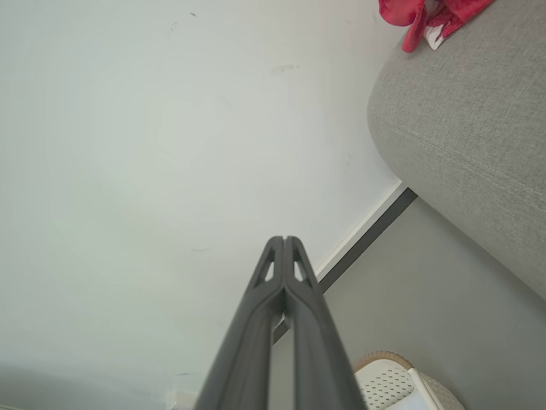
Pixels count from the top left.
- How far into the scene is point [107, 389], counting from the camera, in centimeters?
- Roughly 87.9 centimetres
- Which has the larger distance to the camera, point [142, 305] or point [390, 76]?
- Point [142, 305]
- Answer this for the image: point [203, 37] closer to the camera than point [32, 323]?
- Yes
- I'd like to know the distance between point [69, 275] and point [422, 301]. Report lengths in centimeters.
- Roughly 79.7 centimetres
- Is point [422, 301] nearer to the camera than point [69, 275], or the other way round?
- Point [422, 301]
